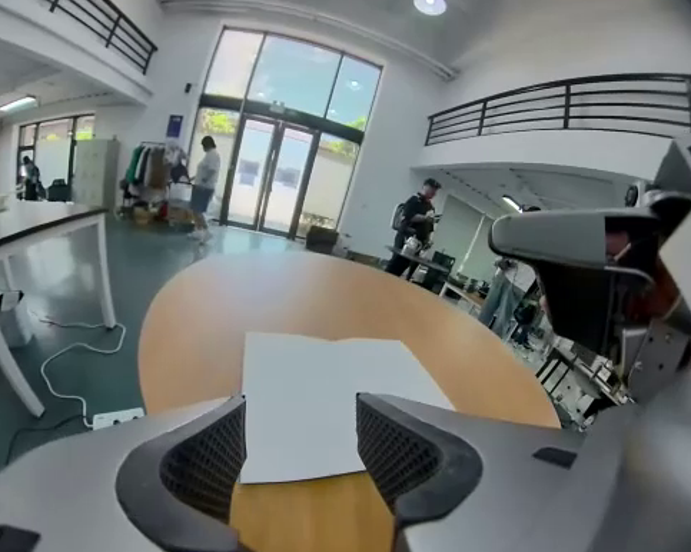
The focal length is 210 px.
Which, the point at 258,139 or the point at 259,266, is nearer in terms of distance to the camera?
the point at 259,266

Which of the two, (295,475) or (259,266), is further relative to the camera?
(259,266)

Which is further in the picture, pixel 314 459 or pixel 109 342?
pixel 109 342

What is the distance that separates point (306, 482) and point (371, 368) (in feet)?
0.62

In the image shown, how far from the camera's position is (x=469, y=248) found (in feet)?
17.22

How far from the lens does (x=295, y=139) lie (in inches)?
144.85

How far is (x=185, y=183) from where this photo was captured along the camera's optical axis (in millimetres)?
2657

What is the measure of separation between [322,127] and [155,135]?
3.08m

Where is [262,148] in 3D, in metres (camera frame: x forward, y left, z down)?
(3.563, 1.464, -2.450)

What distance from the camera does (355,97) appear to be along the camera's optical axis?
362.9 cm

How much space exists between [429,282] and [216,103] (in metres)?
5.57

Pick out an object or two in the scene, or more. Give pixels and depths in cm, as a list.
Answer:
- white sheet (328, 402): 22.0 cm

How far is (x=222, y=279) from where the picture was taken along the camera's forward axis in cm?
40.6

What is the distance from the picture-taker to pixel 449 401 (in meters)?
0.29

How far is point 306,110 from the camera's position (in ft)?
11.47

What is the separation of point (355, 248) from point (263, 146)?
2.69 m

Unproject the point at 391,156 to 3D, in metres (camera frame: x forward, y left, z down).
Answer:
(4.043, -0.949, -2.337)

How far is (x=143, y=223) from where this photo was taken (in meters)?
2.63
